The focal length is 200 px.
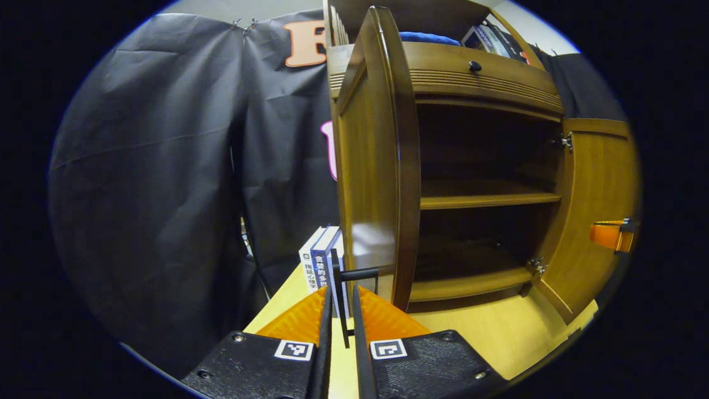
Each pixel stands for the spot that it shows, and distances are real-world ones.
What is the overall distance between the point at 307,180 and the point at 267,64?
1.938 feet

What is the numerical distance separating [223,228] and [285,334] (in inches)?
23.55

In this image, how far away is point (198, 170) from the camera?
0.416 meters

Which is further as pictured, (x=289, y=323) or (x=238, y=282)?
(x=238, y=282)

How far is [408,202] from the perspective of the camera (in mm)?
132

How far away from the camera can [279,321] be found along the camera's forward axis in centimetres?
8.6

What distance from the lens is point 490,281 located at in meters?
0.439

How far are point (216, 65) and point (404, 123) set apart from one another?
0.750 m

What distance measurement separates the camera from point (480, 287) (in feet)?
1.418

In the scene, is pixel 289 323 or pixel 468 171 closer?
pixel 289 323

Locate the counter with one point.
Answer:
(492, 339)

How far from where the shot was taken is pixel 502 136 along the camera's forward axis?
0.507 metres

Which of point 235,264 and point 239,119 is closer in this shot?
point 239,119

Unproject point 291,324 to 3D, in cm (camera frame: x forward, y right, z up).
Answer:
(8.5, -3.3, -7.8)

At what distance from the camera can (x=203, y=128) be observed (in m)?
0.414

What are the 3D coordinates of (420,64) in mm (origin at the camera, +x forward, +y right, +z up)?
(268, 124, 271)

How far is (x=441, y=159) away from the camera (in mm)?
590

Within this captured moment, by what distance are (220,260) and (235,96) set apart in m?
0.636
